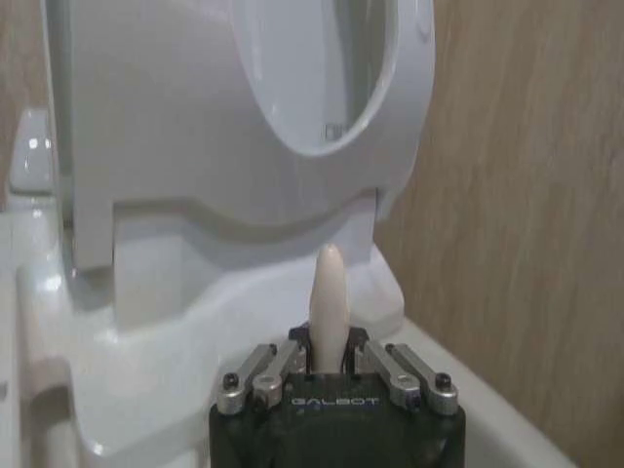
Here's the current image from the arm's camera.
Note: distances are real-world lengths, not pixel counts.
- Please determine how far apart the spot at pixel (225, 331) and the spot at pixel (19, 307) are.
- Straight line: 14.5 centimetres.
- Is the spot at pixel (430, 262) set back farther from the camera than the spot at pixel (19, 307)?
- Yes
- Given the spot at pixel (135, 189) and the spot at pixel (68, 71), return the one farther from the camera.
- I'd go with the spot at pixel (135, 189).
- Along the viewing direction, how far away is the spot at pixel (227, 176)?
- It's 26.6 centimetres away.
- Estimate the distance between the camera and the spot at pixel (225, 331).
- It's roughly 29.5 centimetres from the lens.
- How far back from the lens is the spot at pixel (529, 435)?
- About 27.1 centimetres from the camera.
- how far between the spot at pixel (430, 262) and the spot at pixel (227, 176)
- My estimate is 54.9 centimetres.
